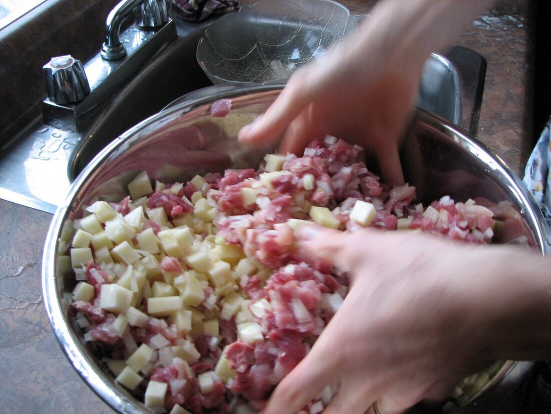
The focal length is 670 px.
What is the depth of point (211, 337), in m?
0.520
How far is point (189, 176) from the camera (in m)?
0.633
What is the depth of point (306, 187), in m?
0.567
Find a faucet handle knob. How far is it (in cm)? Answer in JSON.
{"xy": [65, 80], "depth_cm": 65.3}
